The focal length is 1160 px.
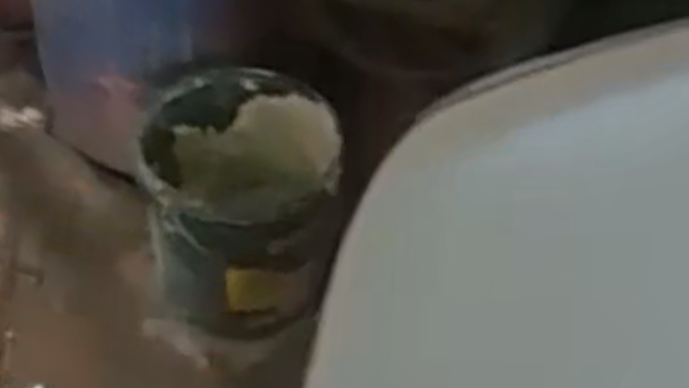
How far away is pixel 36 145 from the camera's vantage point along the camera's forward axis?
77.43 inches

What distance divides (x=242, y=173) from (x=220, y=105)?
4.99 inches

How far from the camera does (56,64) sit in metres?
1.76

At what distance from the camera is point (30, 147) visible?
1968 millimetres

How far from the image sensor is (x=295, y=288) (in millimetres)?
1647

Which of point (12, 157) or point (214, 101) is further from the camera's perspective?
point (12, 157)

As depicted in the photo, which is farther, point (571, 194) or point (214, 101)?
point (214, 101)

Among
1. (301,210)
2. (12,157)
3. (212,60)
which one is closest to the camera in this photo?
(301,210)

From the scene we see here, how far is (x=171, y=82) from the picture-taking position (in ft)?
5.66

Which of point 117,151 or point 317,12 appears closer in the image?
point 317,12

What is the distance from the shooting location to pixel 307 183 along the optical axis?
5.639ft

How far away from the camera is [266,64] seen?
1720mm

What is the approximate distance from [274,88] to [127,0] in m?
0.27

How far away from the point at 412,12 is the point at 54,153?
689 mm

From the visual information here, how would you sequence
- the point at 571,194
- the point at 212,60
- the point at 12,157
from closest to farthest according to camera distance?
the point at 571,194 → the point at 212,60 → the point at 12,157

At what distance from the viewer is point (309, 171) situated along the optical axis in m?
1.69

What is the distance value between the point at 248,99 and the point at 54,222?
43.6 centimetres

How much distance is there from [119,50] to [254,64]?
22.7 cm

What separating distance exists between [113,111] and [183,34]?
6.21 inches

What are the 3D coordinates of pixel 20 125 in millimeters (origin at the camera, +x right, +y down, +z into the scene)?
(-575, -120, 2034)

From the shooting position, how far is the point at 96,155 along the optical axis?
1.86 m

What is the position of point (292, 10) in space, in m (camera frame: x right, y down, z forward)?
(-0.075, -0.262, 1.649)

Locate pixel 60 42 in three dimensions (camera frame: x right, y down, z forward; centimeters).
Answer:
(-44.5, -23.6, 178.8)
